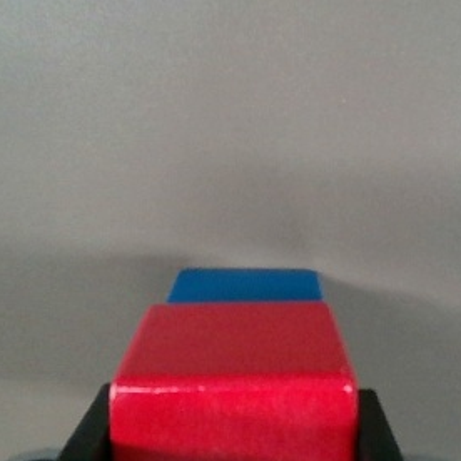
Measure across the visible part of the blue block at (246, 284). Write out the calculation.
Real size ≈ 4.8 cm
Edge pixels: (172, 286), (319, 284)
Size in the image = √((319 − 172)² + (286 − 284)²) = 147 px
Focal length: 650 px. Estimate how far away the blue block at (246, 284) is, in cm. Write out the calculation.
Distance = focal length × real size / size in the image = 650 × 4.8 / 147 = 21.2 cm
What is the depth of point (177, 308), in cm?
17.5
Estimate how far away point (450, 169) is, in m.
0.224
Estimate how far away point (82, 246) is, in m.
0.224
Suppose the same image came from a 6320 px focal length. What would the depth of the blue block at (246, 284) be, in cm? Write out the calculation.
Distance = focal length × real size / size in the image = 6320 × 4.8 / 147 = 206.4 cm
